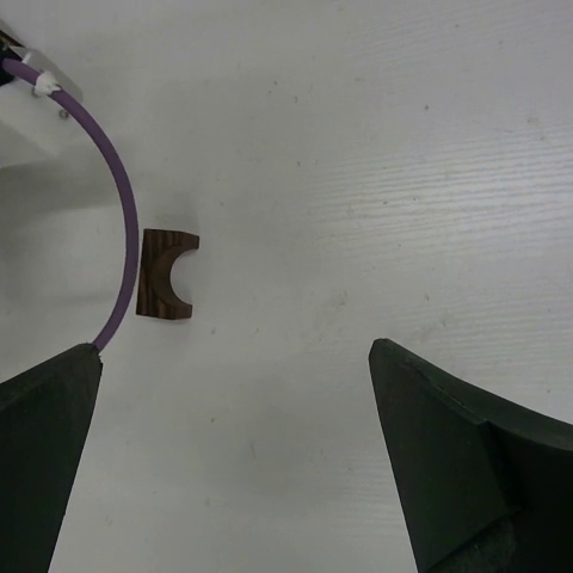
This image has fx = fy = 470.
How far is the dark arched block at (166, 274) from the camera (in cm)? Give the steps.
Physical span ≈ 5.8 cm
Opposite edges: (162, 317), (171, 231)
Apparent span = √((171 − 162)² + (317 − 231)²) = 86 px
Depth = focal length × physical span / apparent span = 470 × 5.8 / 86 = 31.7 cm
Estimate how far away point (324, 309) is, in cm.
31.4
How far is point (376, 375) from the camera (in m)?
0.144
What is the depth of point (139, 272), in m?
0.350
